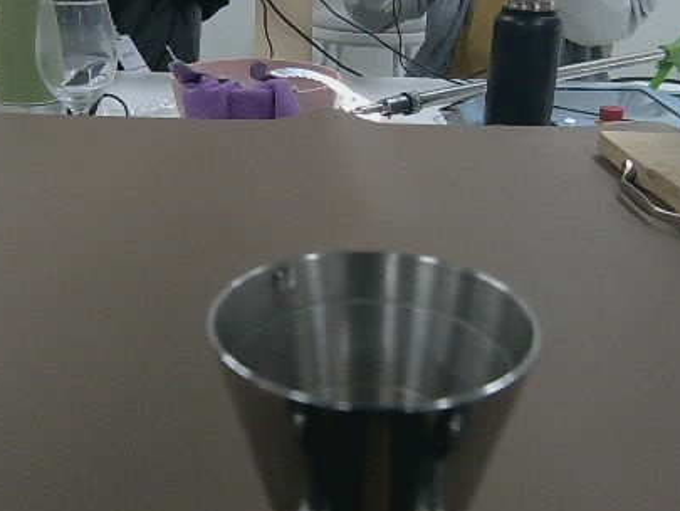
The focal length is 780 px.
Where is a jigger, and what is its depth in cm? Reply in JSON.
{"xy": [378, 365], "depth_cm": 20.5}
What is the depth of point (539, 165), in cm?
58.2
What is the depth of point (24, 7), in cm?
76.6
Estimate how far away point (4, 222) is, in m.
0.458
